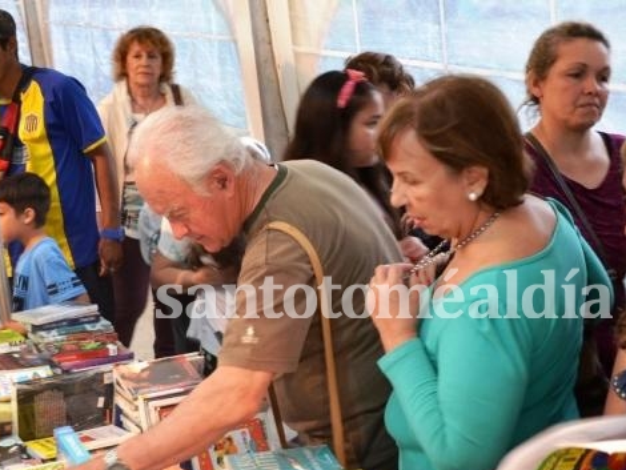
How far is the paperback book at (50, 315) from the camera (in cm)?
338.6
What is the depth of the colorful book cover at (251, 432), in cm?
245.5
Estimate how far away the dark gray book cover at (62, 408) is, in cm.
270.7
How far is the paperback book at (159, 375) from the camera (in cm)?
272.3
